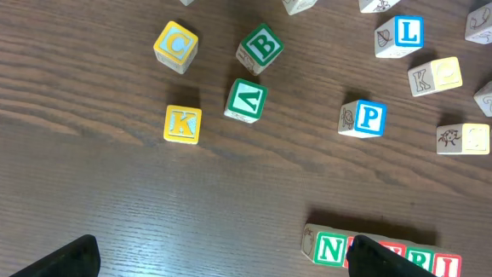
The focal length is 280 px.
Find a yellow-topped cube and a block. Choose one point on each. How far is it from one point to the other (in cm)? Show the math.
Yellow-topped cube: pixel (182, 118), depth ≈ 24.0 cm
Block: pixel (177, 43), depth ≈ 24.1 cm
Gap across the image ≈ 6.6 cm
Depth gap = 24.1 - 24.0 = 0.1 cm
Distance = √(gap across the image² + depth gap²) = √(6.6² + 0.1²) = 6.6 cm
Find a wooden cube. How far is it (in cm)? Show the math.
Pixel: (464, 137)
Opposite edges: (463, 124), (463, 153)
Span in the image = 153 - 124 = 29 px
Physical span ≈ 2.9 cm
Distance from the camera = focal length · physical span / span in the image = 280 · 2.9 / 29 = 28.0 cm
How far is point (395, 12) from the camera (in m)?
0.296
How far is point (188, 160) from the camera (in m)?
0.270
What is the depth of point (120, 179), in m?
0.263
